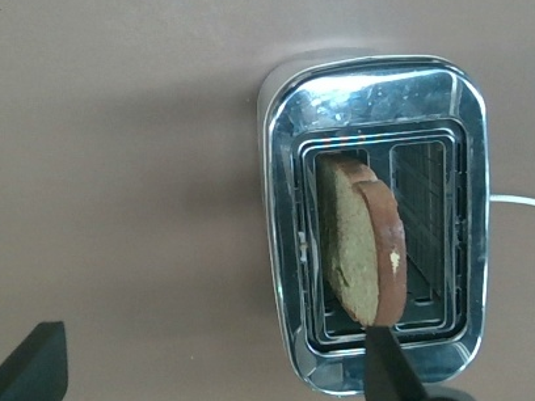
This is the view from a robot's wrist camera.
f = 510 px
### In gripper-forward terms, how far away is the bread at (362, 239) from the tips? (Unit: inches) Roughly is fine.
The fingertips would draw level with the bread at (362, 239) after a forward move of 6 inches.

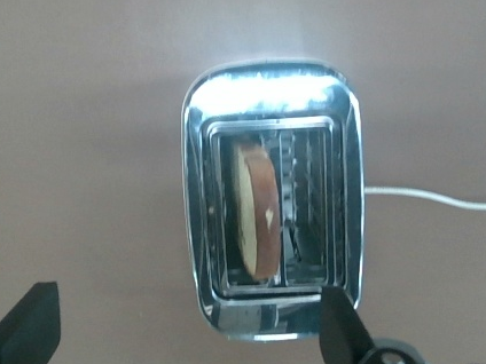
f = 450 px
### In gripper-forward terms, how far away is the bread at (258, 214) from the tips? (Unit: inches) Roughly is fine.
The fingertips would draw level with the bread at (258, 214) after a forward move of 6 inches.

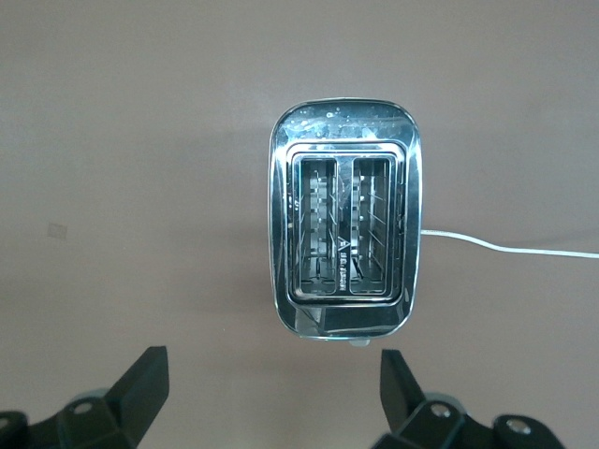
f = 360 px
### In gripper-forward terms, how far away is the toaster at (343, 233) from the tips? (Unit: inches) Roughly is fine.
The fingertips would draw level with the toaster at (343, 233) after a forward move of 8 inches.

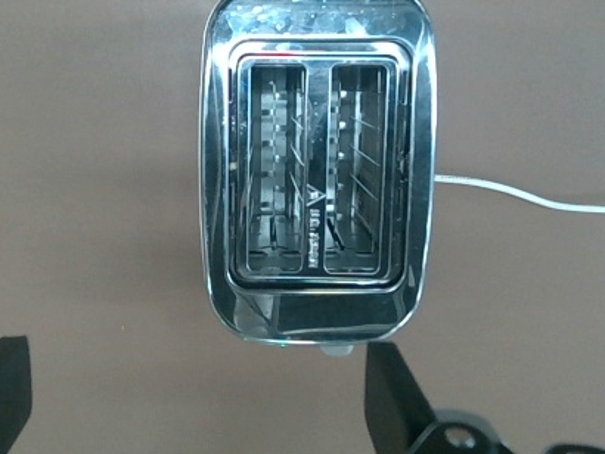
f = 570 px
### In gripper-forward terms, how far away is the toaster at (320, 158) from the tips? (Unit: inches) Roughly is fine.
The fingertips would draw level with the toaster at (320, 158) after a forward move of 8 inches.

